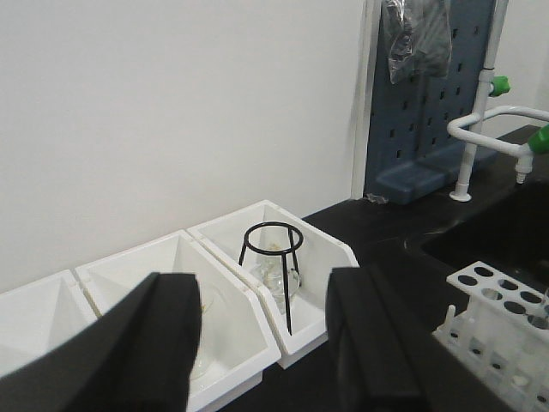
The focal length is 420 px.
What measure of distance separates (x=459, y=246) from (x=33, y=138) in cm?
78.9

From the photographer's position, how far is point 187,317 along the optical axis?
10.1 centimetres

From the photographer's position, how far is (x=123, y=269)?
579 mm

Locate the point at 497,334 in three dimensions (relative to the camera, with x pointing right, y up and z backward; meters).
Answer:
(0.271, -0.172, -0.497)

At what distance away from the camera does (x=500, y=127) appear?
1335mm

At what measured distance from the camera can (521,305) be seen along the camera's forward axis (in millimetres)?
492

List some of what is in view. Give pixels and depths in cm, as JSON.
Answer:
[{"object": "rack", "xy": [503, 299], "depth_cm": 50.2}]

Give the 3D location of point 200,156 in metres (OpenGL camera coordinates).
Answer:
(-0.105, 0.049, -0.675)

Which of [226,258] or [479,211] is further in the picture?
[479,211]

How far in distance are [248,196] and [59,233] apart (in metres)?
0.317

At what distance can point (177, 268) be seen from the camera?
2.027 ft

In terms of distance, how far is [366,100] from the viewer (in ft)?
2.831

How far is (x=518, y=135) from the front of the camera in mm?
1348

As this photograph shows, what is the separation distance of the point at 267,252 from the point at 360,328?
445 mm

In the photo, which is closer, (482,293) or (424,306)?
(482,293)

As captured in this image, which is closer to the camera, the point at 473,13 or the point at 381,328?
the point at 381,328

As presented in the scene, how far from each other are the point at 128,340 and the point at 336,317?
5.3 cm

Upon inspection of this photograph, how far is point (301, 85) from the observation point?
757 mm
